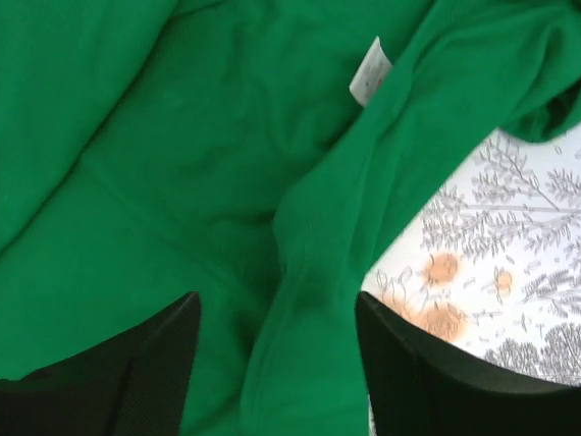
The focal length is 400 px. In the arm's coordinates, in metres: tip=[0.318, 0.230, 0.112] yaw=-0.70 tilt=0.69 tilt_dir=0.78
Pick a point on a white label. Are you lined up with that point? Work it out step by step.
White label: at (374, 68)
Spot straight below the gripper: (267, 253)
Gap right in the image: about 0.059 m
Gap up in the image: about 0.104 m
Image right, in the arm's axes = (cos(yaw), sin(yaw)) = (cos(-0.70), sin(-0.70)) = (0.765, -0.644)
Image up, in the arm's axes = (-sin(yaw), cos(yaw)) = (0.644, 0.765)
Move = gap right * image right + gap up * image up = 0.059 * (0.765, -0.644) + 0.104 * (0.644, 0.765) = (0.112, 0.042) m
New position = tip + move = (0.318, 0.230) + (0.112, 0.042) = (0.430, 0.272) m
Distance to move = sqrt(0.112^2 + 0.042^2) = 0.120 m
Lined up (within 0.02 m)? 0.120 >= 0.02, so no
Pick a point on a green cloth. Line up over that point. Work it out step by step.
Green cloth: at (156, 150)
Spot straight below the gripper: (267, 253)
Gap right in the image: about -0.062 m
Gap up in the image: about 0.059 m
Image right, in the arm's axes = (cos(yaw), sin(yaw)) = (cos(-0.70), sin(-0.70)) = (0.765, -0.644)
Image up, in the arm's axes = (-sin(yaw), cos(yaw)) = (0.644, 0.765)
Move = gap right * image right + gap up * image up = -0.062 * (0.765, -0.644) + 0.059 * (0.644, 0.765) = (-0.009, 0.085) m
New position = tip + move = (0.318, 0.230) + (-0.009, 0.085) = (0.309, 0.315) m
Distance to move = sqrt((-0.009)^2 + 0.085^2) = 0.085 m
Already lined up (within 0.02 m)? 0.085 >= 0.02, so no
